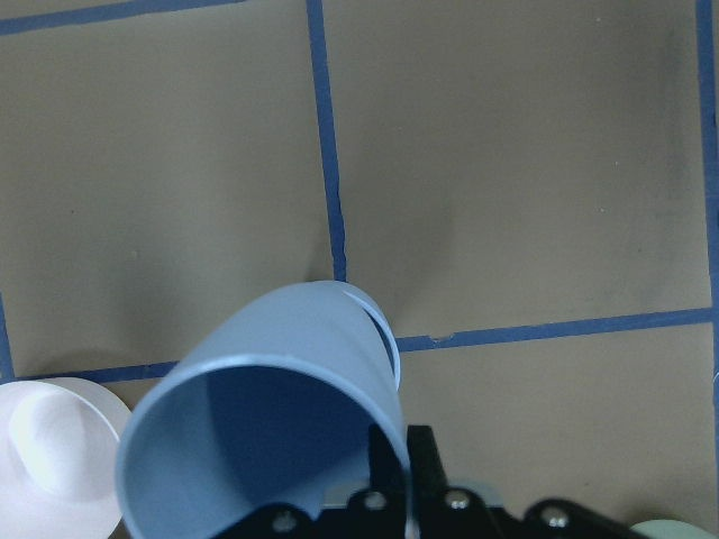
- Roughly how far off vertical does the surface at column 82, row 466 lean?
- Approx. 88 deg
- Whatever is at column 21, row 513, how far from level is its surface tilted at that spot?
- Approx. 67 deg
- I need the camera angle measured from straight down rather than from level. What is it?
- Approx. 6 deg
